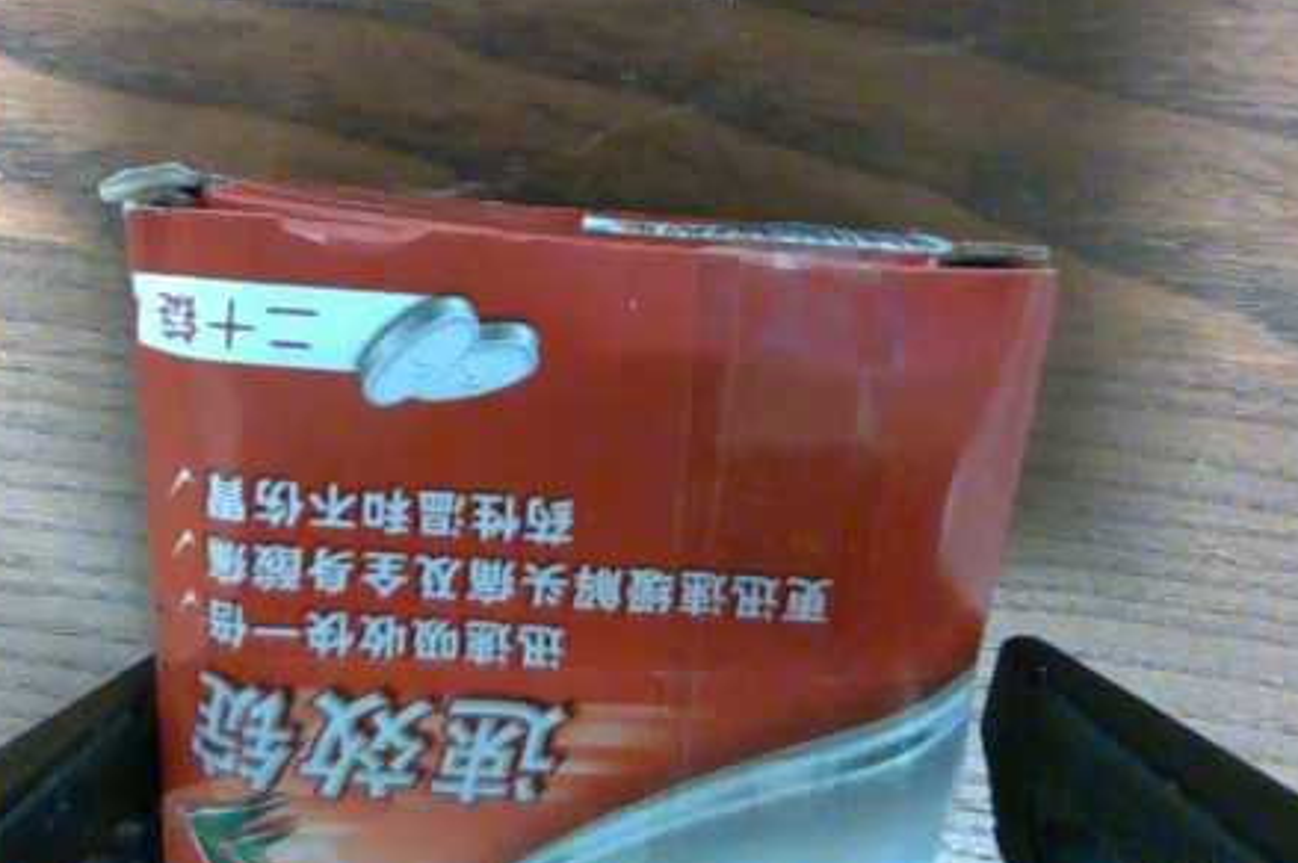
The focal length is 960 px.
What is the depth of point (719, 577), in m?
0.07
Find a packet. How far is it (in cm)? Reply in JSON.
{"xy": [583, 456], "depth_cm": 6.8}
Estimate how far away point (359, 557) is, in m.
0.07
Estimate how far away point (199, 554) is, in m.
0.07
